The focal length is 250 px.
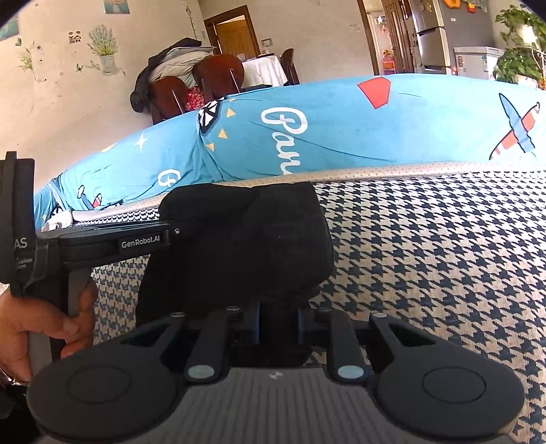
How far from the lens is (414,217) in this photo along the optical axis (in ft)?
0.958

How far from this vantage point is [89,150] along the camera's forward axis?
1202 millimetres

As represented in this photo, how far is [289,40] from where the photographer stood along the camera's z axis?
308.9cm

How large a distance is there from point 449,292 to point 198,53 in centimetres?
184.0

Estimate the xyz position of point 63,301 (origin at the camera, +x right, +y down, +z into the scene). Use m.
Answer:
(-0.158, 0.048, 0.137)

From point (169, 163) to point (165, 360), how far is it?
546 mm

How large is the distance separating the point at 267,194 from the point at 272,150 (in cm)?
30.0

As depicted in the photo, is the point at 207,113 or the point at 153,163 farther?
the point at 153,163

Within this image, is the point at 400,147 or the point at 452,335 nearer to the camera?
the point at 452,335

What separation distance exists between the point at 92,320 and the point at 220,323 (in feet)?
0.502

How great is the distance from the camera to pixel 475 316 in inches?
6.64

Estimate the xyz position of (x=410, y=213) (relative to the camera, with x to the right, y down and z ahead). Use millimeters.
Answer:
(177, -32, 300)

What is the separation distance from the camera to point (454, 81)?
1.024 ft

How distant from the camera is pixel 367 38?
9.303ft

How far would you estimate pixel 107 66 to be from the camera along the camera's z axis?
1.196m

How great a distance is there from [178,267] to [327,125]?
0.356 m

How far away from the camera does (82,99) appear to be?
1.068 metres

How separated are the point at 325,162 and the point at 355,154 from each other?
0.187ft

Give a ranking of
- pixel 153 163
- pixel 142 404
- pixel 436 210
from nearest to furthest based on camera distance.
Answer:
pixel 142 404
pixel 436 210
pixel 153 163

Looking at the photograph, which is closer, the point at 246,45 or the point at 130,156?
the point at 130,156

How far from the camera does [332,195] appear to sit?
376 mm

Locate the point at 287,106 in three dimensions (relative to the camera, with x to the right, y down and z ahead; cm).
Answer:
(2.2, -23.6, 41.6)

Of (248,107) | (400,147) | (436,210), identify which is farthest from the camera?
(248,107)
